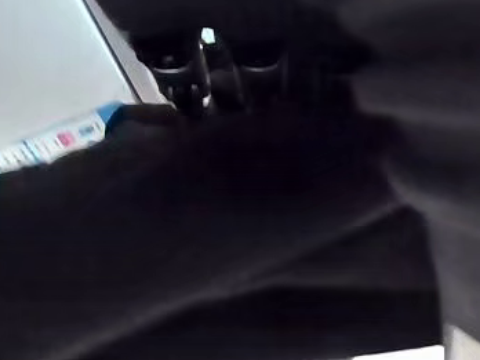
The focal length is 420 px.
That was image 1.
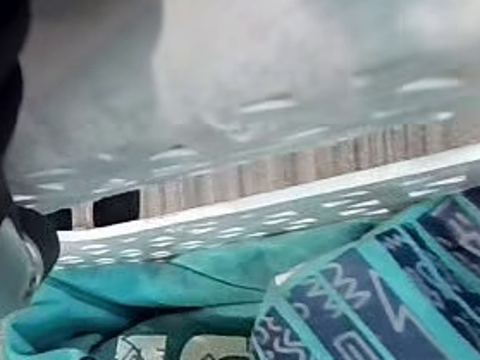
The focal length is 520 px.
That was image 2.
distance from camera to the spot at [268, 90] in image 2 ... 7.1 cm
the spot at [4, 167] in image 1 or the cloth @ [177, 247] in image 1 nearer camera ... The cloth @ [177, 247] in image 1
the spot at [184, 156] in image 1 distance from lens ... 11.1 cm
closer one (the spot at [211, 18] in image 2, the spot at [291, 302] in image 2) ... The spot at [211, 18] in image 2
